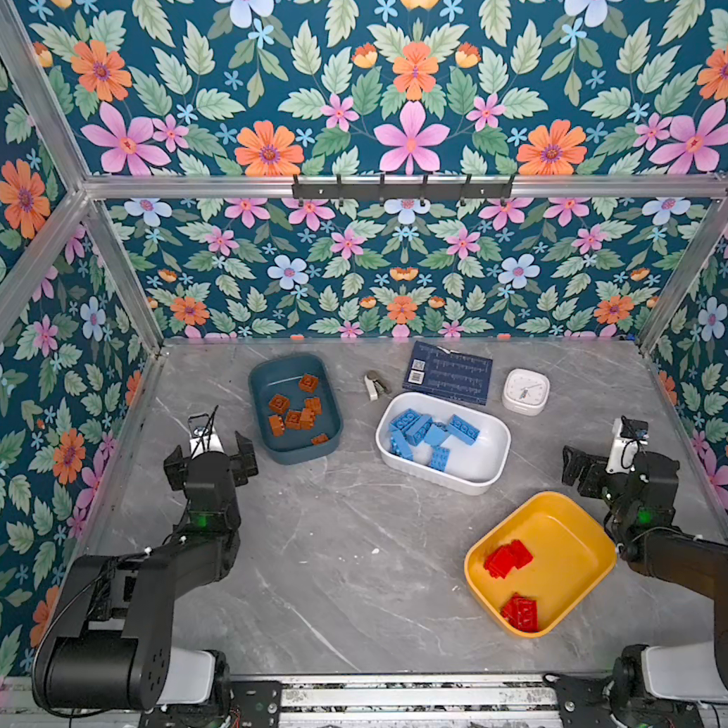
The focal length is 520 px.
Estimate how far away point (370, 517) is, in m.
0.950
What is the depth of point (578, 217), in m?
1.020
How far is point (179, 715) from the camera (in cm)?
68.4
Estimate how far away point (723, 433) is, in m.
1.010
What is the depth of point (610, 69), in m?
0.807
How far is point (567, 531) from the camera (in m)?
0.920
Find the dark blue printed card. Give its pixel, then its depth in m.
(436, 369), 1.151 m
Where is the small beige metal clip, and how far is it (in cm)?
(373, 380), 112.2 cm
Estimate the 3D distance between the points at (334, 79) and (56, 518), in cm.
88.4
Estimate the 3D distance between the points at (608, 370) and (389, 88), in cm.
75.6
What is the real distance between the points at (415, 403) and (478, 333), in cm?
30.7
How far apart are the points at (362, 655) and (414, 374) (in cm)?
57.4
